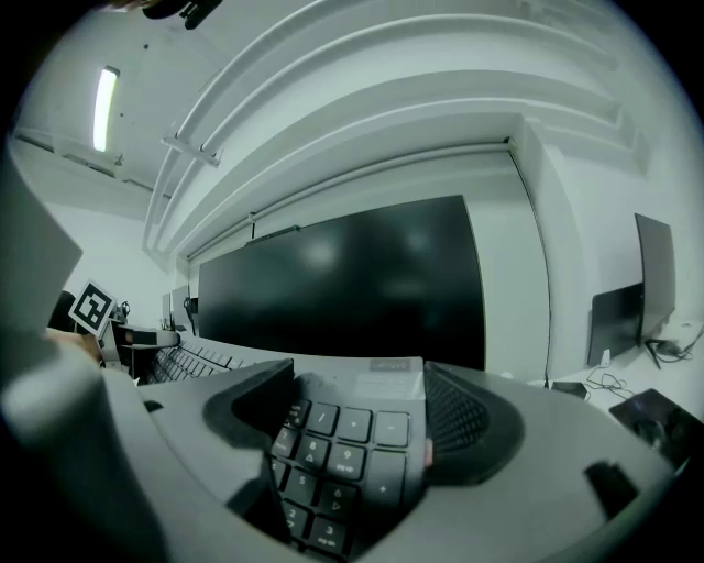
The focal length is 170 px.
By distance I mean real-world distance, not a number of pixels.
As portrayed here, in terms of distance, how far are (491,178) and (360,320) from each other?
0.944 m

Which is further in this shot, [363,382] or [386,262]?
[386,262]

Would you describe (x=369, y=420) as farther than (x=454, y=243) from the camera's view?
No

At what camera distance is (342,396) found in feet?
0.250

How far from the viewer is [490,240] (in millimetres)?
608

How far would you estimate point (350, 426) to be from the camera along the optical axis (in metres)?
0.062

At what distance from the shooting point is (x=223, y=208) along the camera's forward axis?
3.565 feet

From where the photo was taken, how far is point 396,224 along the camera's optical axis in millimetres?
178

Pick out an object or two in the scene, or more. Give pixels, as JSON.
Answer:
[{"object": "keyboard", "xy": [347, 439]}]

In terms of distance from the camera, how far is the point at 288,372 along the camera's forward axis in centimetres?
7.9

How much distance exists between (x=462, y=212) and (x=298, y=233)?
0.681 ft

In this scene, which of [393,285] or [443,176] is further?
[443,176]

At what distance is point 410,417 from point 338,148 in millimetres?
973

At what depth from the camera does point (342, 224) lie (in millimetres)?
200

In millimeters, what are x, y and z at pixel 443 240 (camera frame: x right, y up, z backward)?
(93, 42, -159)

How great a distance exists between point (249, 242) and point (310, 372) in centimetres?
26.6

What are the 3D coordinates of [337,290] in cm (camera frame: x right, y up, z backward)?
(-2.1, -1.2, -19.3)

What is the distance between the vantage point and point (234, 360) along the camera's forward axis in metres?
0.113
